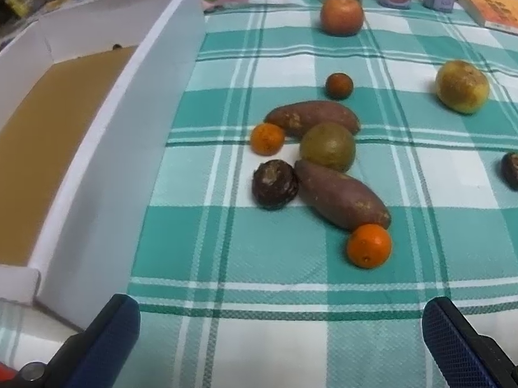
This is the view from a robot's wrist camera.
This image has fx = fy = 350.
Using the dark fruit at (275, 184) as the baseline, is the white box at (82, 255) closer to the camera or farther from it?
closer

With the green checked cloth at (262, 333) as the fixed target, is the dark fruit at (275, 184) moved down or up in the image?
down

Keeping the green checked cloth at (262, 333) where it is, which way must the white box at (82, 255) be moved to reach it, right or left?
right

